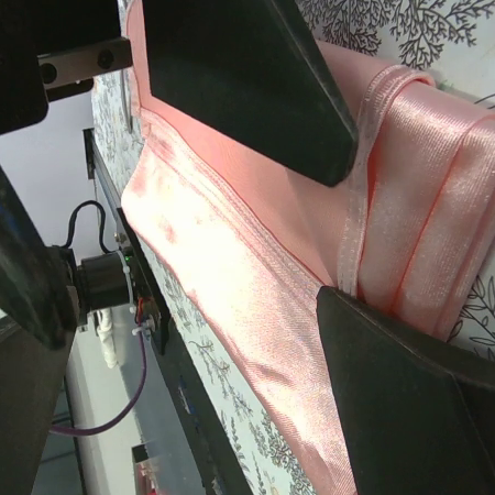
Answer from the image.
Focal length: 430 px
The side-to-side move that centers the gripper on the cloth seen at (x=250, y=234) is 2.3 cm to the right.
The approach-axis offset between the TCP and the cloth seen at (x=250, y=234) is 4.4 cm.
